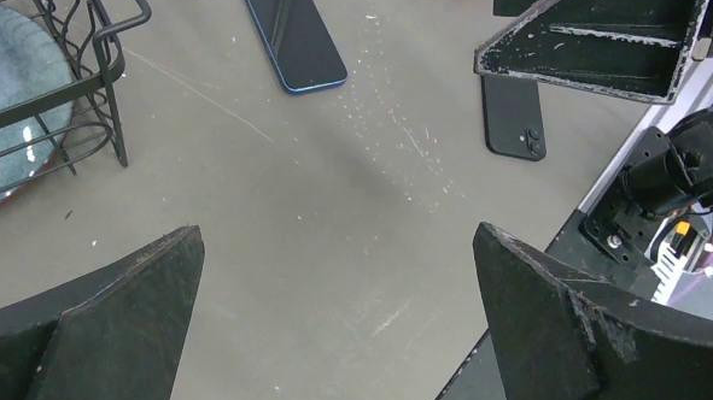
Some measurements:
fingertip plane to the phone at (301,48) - 335 mm
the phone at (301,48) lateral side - Left
